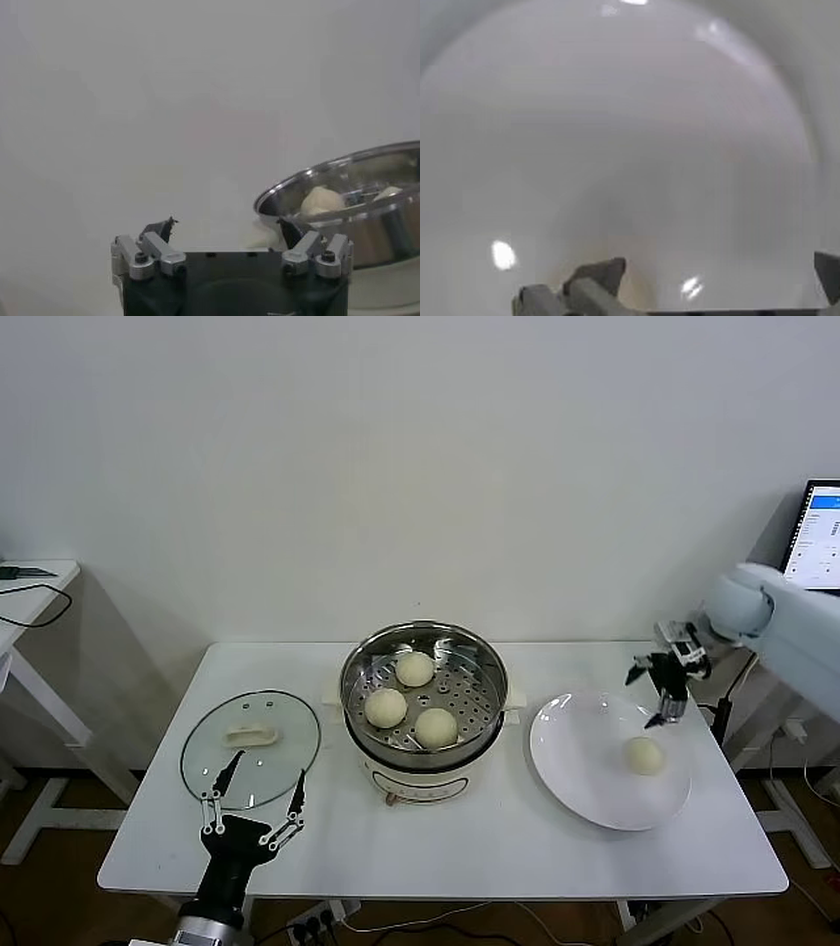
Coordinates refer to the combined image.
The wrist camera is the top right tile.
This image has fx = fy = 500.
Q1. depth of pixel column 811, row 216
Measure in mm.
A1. Close to 381 millimetres.

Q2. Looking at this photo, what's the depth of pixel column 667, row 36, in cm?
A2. The camera is 37.8 centimetres from pixel column 667, row 36.

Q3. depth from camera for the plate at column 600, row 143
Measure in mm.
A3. I'd estimate 386 millimetres.

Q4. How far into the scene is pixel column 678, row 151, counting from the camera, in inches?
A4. About 15.3 inches from the camera.

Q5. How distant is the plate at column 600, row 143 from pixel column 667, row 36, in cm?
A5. 9.5 centimetres or so.

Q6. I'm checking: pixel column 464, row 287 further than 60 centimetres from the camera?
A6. no

